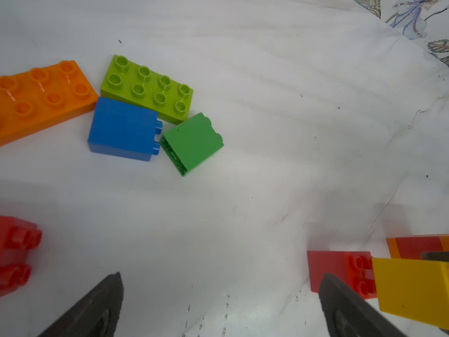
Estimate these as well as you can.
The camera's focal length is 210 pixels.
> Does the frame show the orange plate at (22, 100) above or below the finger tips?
above
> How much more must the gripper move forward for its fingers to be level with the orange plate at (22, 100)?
2.3 in
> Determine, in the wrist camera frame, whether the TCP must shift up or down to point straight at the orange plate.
up
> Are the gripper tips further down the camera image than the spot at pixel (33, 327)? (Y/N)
N
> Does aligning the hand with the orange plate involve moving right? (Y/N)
N
